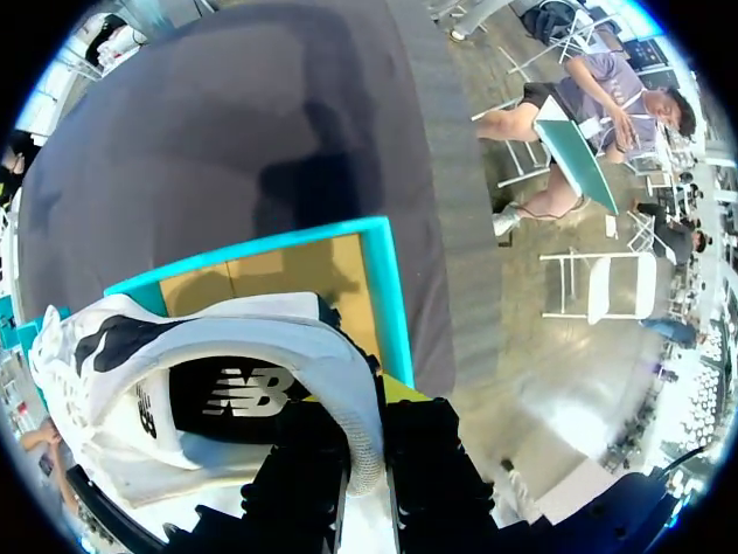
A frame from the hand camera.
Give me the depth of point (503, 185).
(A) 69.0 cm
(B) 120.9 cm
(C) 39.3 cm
B
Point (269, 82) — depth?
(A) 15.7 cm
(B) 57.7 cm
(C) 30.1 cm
C
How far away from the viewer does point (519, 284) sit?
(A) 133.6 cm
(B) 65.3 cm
A
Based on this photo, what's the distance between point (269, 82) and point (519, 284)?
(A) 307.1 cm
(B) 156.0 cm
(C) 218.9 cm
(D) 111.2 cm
B
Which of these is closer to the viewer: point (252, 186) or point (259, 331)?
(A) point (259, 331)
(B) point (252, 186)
A
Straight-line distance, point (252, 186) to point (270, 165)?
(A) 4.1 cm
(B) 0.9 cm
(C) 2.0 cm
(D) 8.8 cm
A
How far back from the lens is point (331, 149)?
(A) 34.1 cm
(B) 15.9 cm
A
